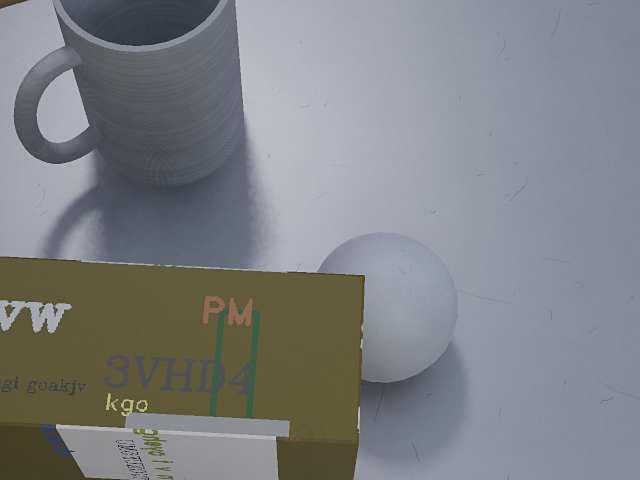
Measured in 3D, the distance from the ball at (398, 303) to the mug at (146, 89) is 6 inches.
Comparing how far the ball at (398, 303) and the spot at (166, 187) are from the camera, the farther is the spot at (166, 187).
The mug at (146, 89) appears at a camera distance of 20 inches.
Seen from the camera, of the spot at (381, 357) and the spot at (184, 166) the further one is the spot at (184, 166).
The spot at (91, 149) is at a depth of 22 inches.
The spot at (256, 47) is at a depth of 25 inches.
